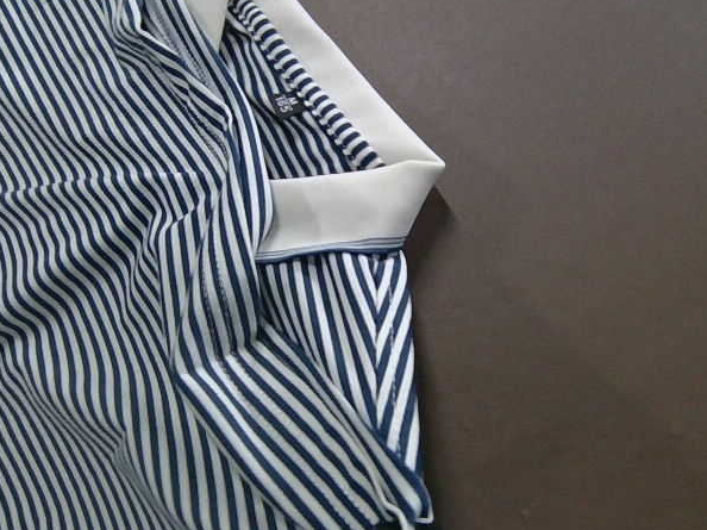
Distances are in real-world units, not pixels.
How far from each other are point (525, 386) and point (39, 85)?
0.29m

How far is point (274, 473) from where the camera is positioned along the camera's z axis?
20.4 centimetres

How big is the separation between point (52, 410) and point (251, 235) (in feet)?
0.44

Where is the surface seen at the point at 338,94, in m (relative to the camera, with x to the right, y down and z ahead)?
(-0.007, -0.079, 0.254)

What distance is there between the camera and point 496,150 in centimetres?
24.4

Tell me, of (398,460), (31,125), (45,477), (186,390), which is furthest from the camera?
(31,125)

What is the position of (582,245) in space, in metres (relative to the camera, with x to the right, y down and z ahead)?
(0.096, -0.008, 0.229)

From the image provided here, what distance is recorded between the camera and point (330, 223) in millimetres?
229

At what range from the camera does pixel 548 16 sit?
25.1 centimetres

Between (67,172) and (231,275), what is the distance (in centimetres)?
12.8

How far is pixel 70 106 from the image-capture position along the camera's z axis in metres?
0.29

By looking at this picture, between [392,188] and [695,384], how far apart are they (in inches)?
5.52

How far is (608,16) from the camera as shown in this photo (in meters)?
0.25

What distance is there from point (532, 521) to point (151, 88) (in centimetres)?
26.3

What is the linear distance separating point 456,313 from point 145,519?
160 millimetres

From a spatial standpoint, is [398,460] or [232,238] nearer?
[398,460]

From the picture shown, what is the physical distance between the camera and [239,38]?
278 mm

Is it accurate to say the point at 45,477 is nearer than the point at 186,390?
No

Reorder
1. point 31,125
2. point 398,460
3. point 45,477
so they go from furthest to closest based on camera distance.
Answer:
point 31,125 → point 45,477 → point 398,460

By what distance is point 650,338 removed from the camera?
0.22 meters

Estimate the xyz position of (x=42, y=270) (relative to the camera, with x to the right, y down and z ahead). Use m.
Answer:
(-0.151, 0.003, 0.269)

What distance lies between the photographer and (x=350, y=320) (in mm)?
216
